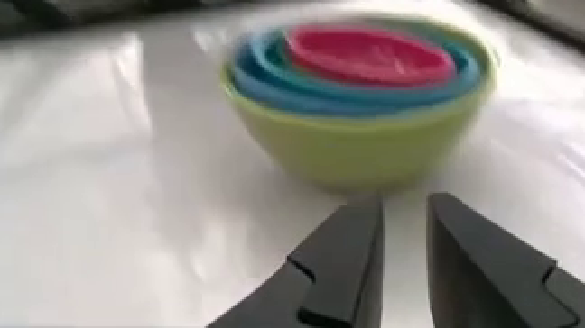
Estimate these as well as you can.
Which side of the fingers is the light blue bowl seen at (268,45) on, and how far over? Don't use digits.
left: seven centimetres
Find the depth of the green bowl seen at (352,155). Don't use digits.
thirty-five centimetres
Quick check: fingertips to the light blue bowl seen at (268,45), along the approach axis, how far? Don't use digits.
thirty centimetres
